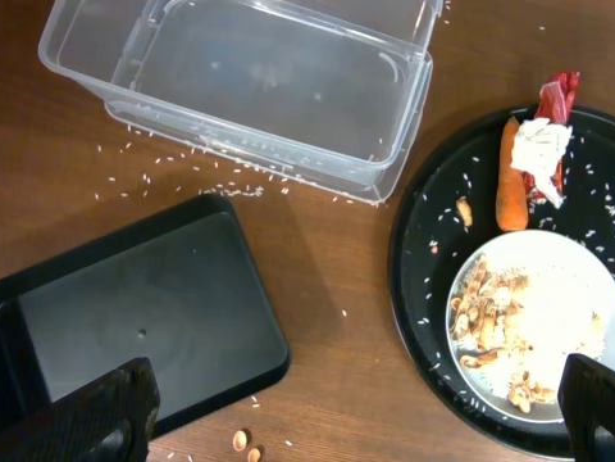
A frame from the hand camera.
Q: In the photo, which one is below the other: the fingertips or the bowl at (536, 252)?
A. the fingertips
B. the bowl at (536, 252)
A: A
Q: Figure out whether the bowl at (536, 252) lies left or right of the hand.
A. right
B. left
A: A
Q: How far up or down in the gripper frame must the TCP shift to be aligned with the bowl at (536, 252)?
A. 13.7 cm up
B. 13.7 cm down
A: B
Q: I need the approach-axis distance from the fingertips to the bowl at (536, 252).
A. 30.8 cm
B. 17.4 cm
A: A
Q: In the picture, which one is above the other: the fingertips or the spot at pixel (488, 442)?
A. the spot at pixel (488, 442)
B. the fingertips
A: B
